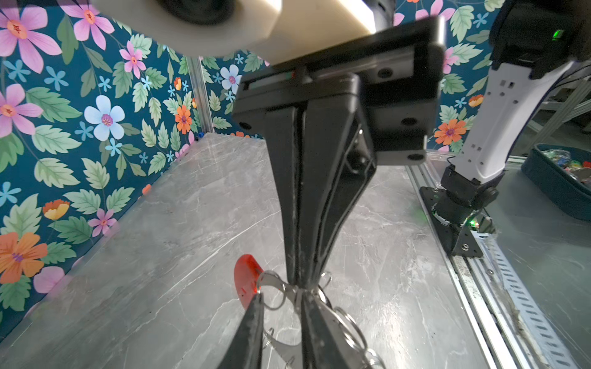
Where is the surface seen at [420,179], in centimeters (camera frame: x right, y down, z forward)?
(41.4, -2.1, 62.2)

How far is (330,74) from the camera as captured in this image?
0.10 m

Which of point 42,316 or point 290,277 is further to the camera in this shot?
point 42,316

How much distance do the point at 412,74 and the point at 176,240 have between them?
1.582 feet

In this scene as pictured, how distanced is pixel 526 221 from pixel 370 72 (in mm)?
710

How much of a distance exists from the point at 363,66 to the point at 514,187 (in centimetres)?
81.6

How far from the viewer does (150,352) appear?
12.10 inches

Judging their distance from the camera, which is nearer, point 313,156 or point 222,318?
point 313,156

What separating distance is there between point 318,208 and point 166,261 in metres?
0.42

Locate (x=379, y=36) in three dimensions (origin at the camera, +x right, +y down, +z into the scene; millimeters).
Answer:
(39, -57, 84)

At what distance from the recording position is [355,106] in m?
0.08

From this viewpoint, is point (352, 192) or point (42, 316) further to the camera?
point (42, 316)

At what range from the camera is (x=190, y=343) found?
1.043 feet

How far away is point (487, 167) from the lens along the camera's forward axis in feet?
1.20

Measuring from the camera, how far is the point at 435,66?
0.08 metres

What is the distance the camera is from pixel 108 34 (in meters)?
0.43

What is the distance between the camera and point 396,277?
40.1 centimetres
